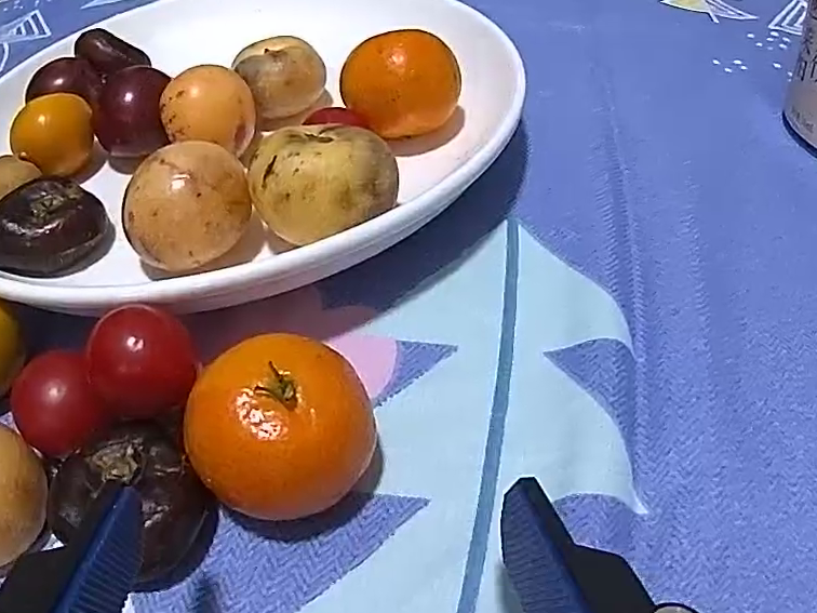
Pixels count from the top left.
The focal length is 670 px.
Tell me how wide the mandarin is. The mandarin is roughly 1.7 inches across.
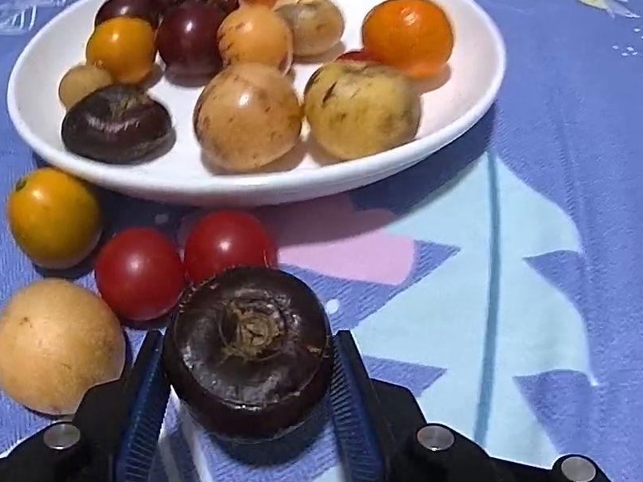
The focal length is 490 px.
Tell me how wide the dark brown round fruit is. The dark brown round fruit is roughly 1.6 inches across.
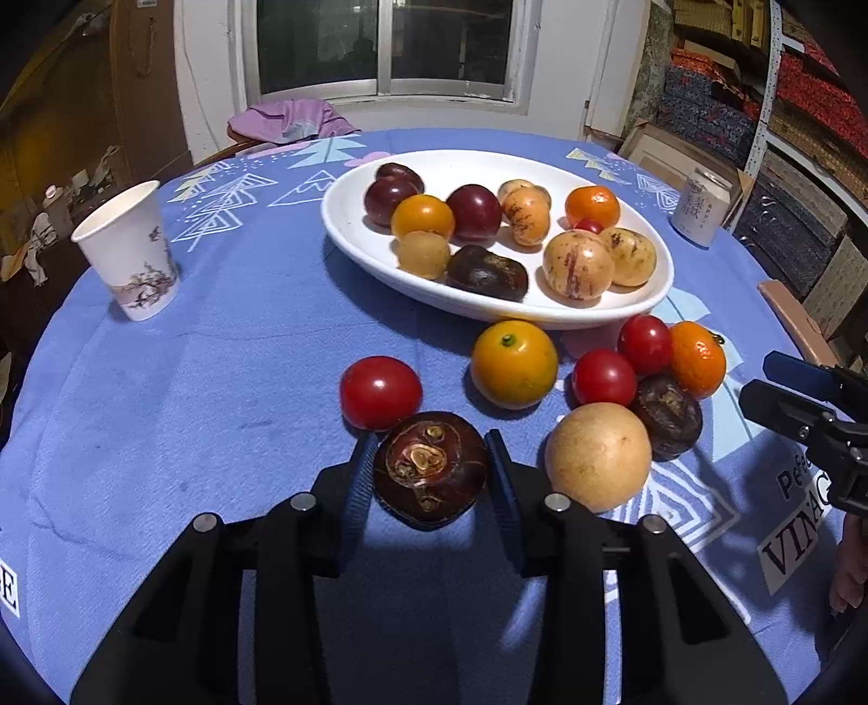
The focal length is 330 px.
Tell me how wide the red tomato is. The red tomato is roughly 1.2 inches across.
